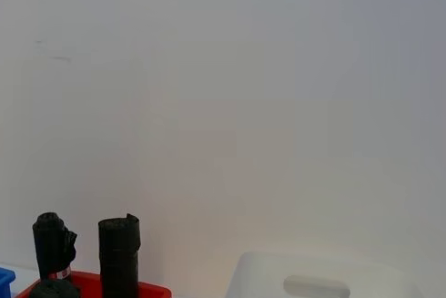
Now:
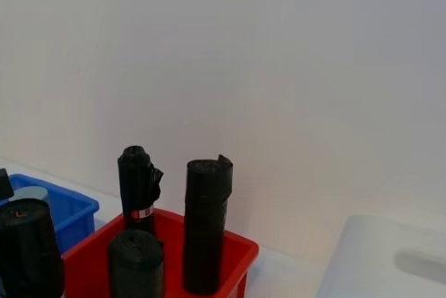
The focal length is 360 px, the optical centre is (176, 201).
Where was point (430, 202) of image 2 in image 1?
[301, 235]
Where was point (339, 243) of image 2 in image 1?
[236, 276]
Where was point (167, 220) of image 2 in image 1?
[83, 279]
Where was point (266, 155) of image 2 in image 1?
[169, 211]
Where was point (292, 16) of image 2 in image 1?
[175, 98]
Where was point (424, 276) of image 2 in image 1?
[308, 296]
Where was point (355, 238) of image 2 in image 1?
[250, 272]
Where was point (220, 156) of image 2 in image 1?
[128, 214]
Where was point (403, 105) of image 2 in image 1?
[267, 160]
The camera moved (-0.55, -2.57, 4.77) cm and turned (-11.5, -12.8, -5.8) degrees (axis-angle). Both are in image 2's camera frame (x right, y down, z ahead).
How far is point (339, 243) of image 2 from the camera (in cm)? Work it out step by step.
In image 1: (236, 276)
Lens distortion: small
Corrected for the turn = (236, 276) rotated by (11.5, 12.8, 5.8) degrees = (316, 215)
Parallax in y = 215 - 243 = -28 px
Pixels from centre = 215 - 201 = 14 px
Depth = (focal length × move down - pixels from centre × move ahead) / parallax = (360 × (-2.57) - 14 × 4.77) / (-28) = (-925.2 - 66.78) / (-28) = -991.98 / (-28) = 35.4 cm
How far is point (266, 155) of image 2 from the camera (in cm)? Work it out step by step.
In image 1: (169, 211)
Lens distortion: small
Corrected for the turn = (169, 211) rotated by (11.5, 12.8, 5.8) degrees = (254, 141)
Parallax in y = 141 - 155 = -14 px
Pixels from centre = 141 - 201 = -60 px
Depth = (focal length × move down - pixels from centre × move ahead) / parallax = (360 × (-2.57) - (-60) × 4.77) / (-14) = (-925.2 - (-286.2)) / (-14) = -639 / (-14) = 45.6 cm
